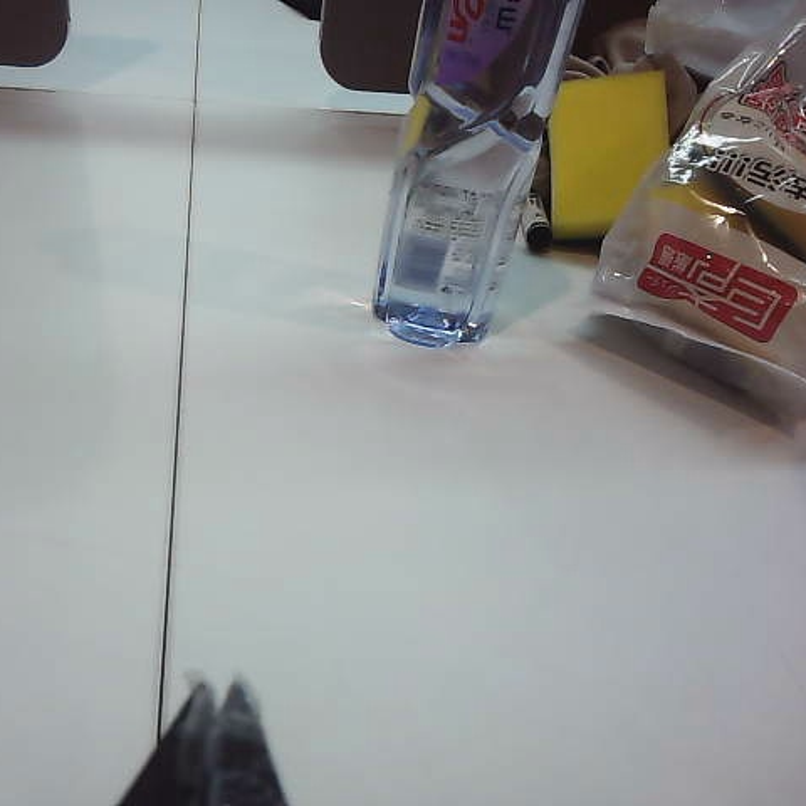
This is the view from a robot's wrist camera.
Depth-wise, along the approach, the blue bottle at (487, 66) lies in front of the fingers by 266mm.
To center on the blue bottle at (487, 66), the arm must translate right.
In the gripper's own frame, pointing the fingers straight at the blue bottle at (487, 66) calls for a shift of 80mm right and 36mm up.
